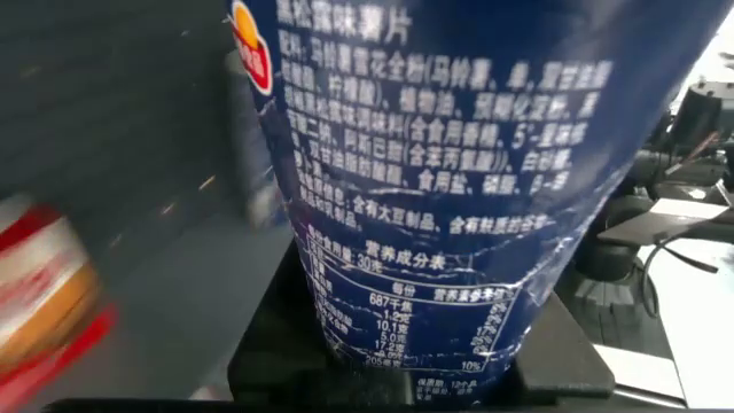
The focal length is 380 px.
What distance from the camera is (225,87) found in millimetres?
422

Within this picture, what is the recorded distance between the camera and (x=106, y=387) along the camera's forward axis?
29.3 cm

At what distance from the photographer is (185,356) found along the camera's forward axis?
0.323 meters

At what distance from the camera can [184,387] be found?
0.303m
